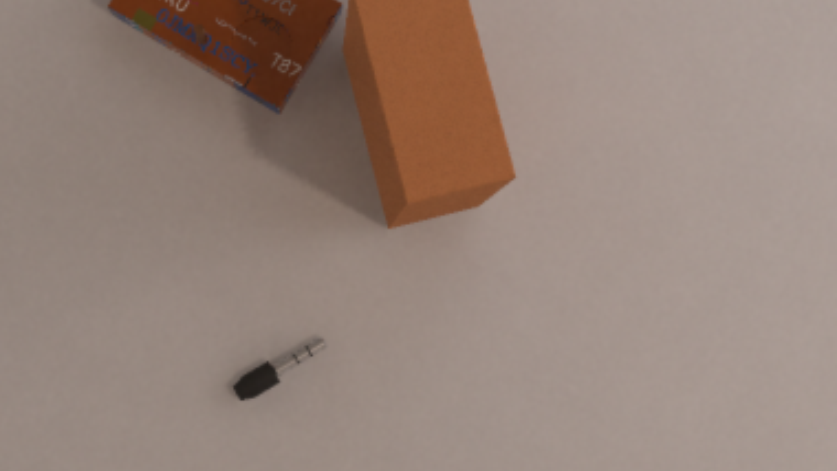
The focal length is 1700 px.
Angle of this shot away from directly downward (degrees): 5
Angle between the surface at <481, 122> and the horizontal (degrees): 0
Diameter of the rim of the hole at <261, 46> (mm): 32
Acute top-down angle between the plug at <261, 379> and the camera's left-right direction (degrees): 31
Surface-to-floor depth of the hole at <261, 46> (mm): 4
